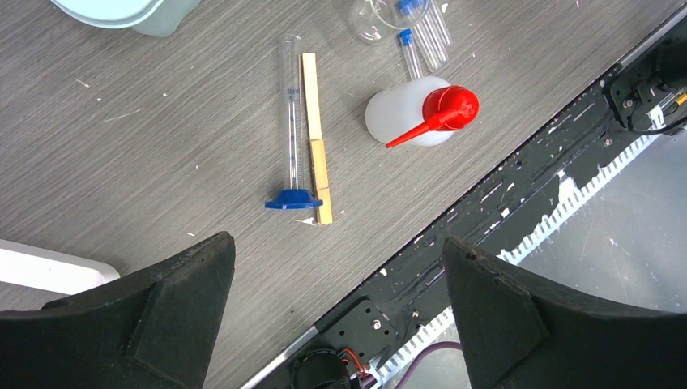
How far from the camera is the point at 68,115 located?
12.25 inches

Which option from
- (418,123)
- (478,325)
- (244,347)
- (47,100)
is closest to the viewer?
(478,325)

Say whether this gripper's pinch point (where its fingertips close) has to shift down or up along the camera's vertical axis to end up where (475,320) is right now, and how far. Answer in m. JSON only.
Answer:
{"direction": "down", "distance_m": 0.022}

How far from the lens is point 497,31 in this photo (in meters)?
0.41

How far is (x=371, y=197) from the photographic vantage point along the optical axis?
40.0 centimetres

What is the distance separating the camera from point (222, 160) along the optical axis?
35.1cm

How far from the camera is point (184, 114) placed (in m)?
0.34

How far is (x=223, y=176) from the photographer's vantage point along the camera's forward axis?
0.35 meters

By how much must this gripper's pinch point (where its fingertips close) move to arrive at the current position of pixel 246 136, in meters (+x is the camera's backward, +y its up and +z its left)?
(-0.204, 0.079, 0.095)

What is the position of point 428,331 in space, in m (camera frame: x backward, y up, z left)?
(-0.448, -0.172, -0.110)

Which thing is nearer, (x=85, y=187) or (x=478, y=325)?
(x=478, y=325)

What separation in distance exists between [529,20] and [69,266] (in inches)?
21.79

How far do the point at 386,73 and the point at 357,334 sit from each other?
0.30 metres

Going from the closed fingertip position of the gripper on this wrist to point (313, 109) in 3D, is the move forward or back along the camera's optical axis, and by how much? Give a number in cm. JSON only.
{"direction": "forward", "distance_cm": 20.7}

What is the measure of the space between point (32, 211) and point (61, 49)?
0.15 meters

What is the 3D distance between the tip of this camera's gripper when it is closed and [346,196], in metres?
0.24

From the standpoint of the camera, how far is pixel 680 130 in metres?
0.49

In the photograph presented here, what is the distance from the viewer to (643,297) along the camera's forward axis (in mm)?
541

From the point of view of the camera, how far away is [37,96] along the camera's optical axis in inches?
11.93

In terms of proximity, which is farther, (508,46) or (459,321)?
(508,46)

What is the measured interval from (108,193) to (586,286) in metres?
0.62

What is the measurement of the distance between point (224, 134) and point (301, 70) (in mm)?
102

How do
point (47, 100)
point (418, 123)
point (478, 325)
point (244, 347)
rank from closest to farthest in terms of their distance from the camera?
point (478, 325), point (418, 123), point (47, 100), point (244, 347)

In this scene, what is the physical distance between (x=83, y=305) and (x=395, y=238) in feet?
1.20

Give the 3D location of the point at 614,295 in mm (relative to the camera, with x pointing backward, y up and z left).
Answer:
(-524, -149, -411)

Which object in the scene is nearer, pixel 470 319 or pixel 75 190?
pixel 470 319

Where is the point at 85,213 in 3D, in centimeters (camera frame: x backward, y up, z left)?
(-32.7, -1.6, 24.3)
